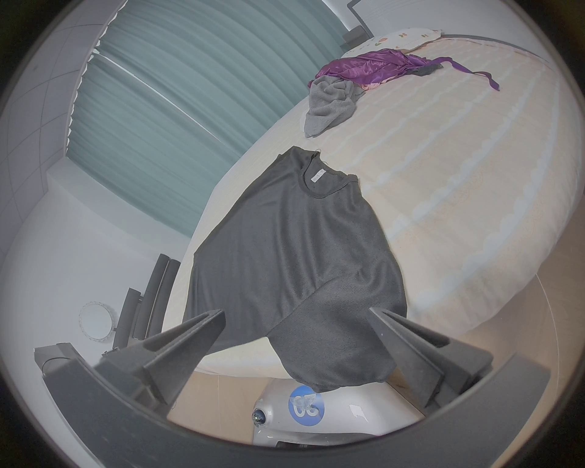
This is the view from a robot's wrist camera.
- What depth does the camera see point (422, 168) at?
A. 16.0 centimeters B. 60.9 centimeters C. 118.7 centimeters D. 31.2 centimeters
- A
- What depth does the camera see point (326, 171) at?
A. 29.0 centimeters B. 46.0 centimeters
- A
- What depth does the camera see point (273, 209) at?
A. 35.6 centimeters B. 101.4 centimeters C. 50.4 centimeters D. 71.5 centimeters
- A
